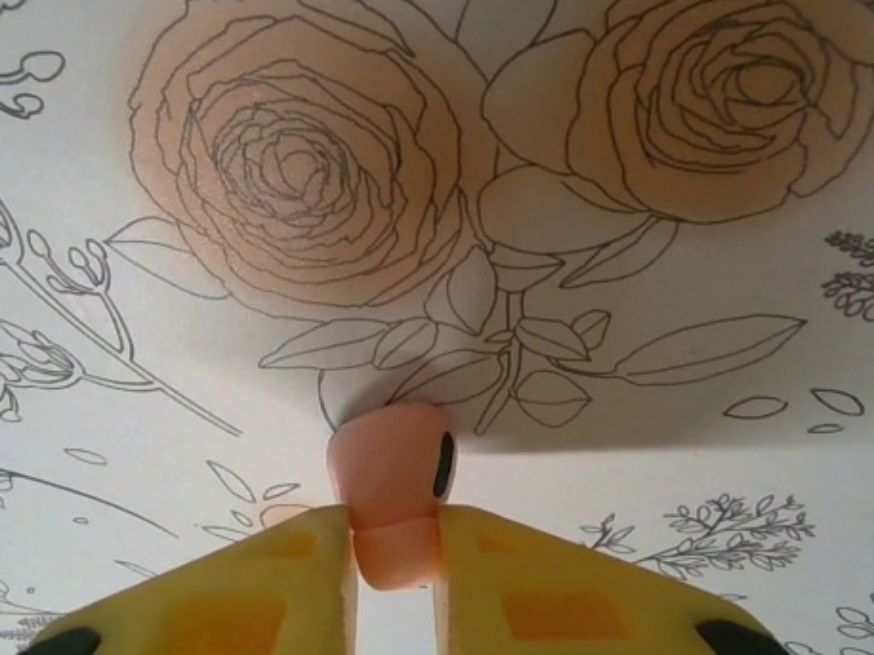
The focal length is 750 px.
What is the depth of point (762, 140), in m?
0.069
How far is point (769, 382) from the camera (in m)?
0.085
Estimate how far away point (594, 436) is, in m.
0.095
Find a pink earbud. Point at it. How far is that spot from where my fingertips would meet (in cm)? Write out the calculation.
Where the fingertips would meet: at (394, 541), depth ≈ 9.3 cm
Pink earbud: at (390, 468), depth ≈ 9.4 cm
Forward = object depth - fingertip depth = 9.4 - 9.3 = 0.1 cm
Right of the fingertips ≈ -0.1 cm
Down from the fingertips ≈ -0.9 cm
Total distance = √(forward² + right² + down²) = √(0.1² + (-0.1)² + (-0.9)²) = 0.9 cm
